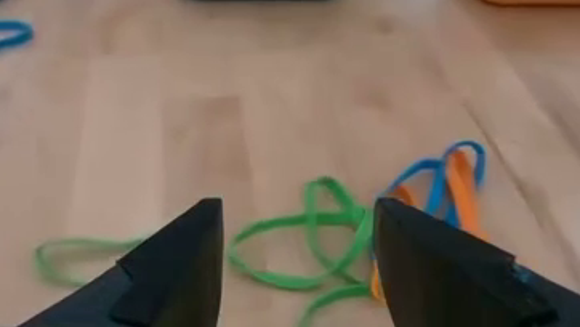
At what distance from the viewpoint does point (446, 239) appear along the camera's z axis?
87mm

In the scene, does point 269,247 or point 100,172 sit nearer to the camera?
point 269,247

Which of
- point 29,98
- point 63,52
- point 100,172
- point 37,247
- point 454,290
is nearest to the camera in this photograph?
point 454,290

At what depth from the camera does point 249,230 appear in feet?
0.83

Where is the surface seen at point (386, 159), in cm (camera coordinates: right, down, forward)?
(5.3, -0.3, 29.4)

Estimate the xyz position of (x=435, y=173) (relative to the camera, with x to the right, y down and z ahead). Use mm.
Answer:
(76, 5, 282)

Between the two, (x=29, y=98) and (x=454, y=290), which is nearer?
(x=454, y=290)

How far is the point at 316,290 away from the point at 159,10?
0.25 m

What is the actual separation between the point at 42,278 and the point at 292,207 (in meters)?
0.12

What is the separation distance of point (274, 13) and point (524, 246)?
0.23 meters

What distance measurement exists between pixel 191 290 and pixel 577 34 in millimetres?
405

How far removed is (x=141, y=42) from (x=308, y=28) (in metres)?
0.12

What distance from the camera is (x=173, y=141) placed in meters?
0.29

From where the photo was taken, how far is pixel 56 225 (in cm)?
24.8

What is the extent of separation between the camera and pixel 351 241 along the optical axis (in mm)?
253

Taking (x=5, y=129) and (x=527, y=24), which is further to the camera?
(x=527, y=24)

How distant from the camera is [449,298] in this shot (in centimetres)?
7.8

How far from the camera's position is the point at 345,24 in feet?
1.25

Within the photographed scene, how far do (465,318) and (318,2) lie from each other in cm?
35.7

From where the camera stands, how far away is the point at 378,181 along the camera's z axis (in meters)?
0.28

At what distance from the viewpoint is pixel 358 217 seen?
261 millimetres

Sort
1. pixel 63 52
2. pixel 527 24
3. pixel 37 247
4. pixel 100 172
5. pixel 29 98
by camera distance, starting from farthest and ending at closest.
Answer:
pixel 527 24 → pixel 63 52 → pixel 29 98 → pixel 100 172 → pixel 37 247

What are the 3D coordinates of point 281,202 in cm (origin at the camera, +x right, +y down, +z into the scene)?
(-0.5, 2.0, 26.8)
